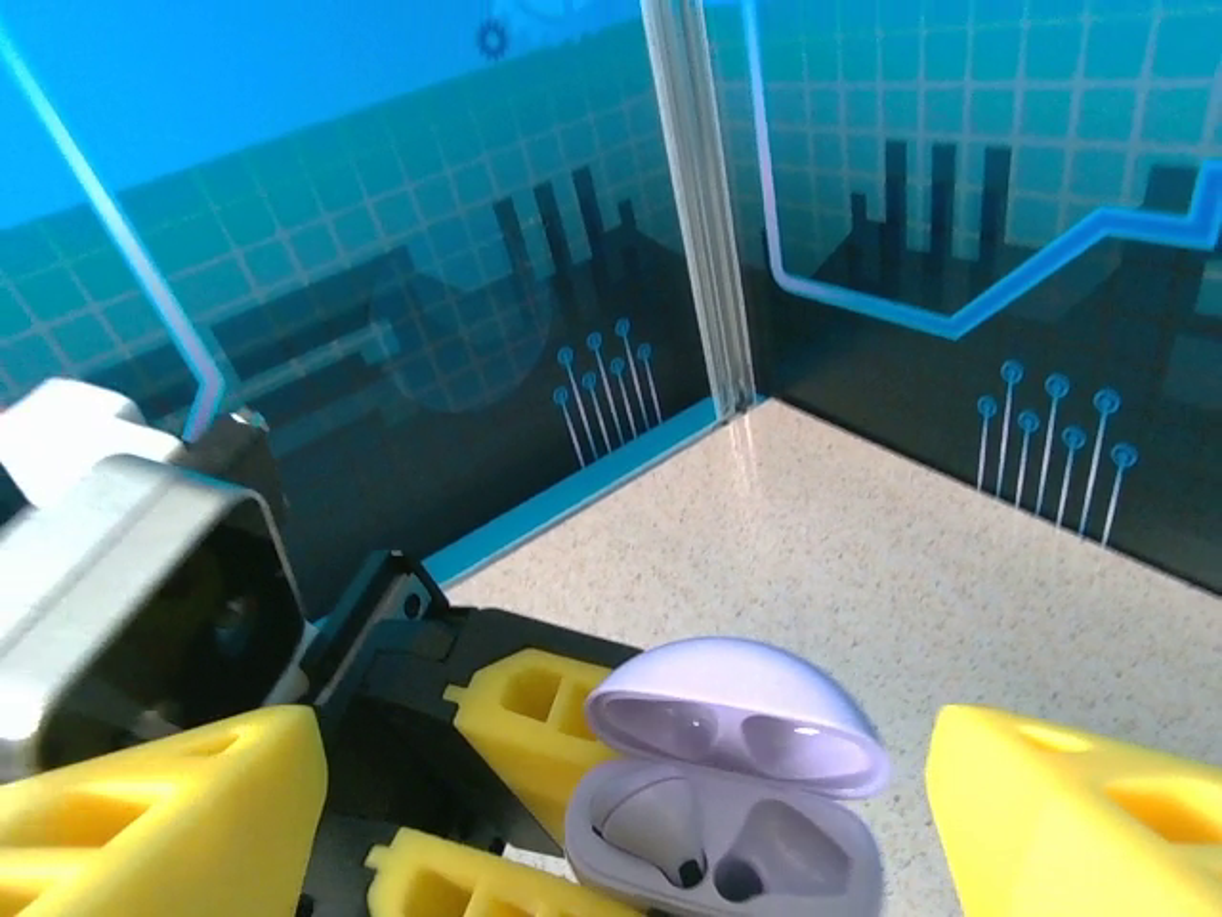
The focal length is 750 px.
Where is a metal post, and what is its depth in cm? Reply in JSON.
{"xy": [697, 211], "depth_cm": 78.2}
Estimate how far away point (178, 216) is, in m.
0.555
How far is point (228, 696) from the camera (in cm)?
11.7
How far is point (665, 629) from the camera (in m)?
0.620
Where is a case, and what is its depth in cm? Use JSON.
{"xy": [737, 851], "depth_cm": 11.2}
